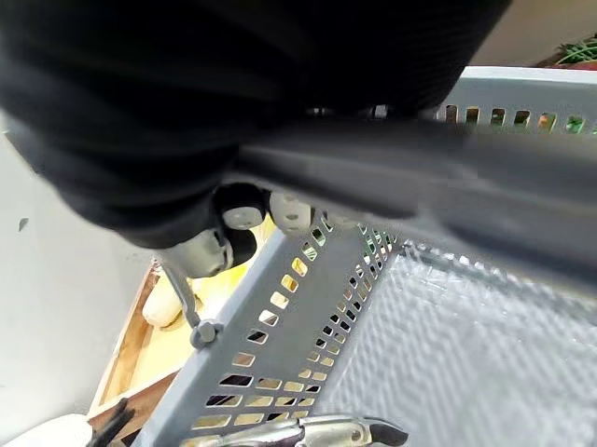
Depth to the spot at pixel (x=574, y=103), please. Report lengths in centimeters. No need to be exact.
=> 15 centimeters
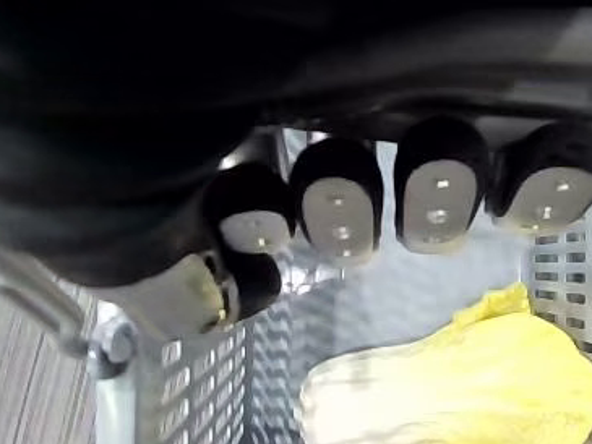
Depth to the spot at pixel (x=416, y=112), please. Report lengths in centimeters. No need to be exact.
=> 8 centimeters
